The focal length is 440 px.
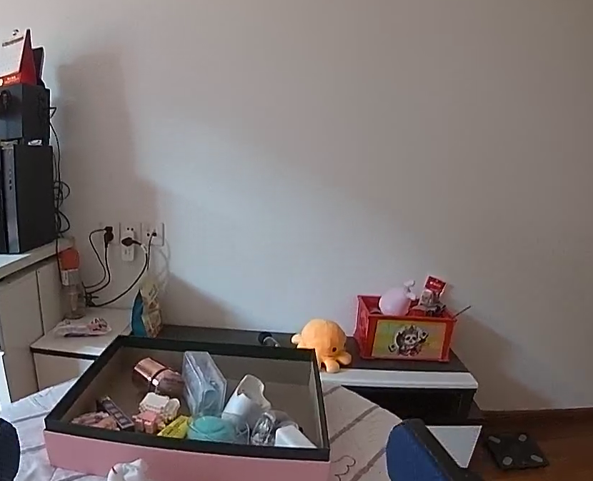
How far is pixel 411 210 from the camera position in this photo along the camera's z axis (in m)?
1.580

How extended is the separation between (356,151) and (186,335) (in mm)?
891

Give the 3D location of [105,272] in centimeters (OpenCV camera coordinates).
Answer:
(-71.4, 11.1, 154.1)

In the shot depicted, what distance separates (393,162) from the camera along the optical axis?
1557mm

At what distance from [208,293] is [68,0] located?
1.326m

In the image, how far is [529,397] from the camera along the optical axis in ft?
5.638

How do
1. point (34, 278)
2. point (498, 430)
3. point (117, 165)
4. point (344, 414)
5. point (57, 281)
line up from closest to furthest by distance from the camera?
point (344, 414)
point (34, 278)
point (57, 281)
point (117, 165)
point (498, 430)

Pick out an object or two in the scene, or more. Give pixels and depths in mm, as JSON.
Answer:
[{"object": "red box", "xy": [405, 335], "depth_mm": 1426}]

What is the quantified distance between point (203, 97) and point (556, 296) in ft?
5.338

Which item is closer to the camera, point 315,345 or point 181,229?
point 315,345

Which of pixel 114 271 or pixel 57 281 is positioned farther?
pixel 114 271

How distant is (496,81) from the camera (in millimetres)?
1537

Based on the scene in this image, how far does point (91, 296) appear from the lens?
5.069ft

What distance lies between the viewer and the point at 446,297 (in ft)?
5.349

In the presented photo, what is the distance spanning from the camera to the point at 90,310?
1.504 m

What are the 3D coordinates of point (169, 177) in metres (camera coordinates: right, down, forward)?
(-0.446, -0.233, 1.523)

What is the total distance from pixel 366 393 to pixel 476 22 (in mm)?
1447

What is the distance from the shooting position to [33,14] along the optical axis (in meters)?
1.405
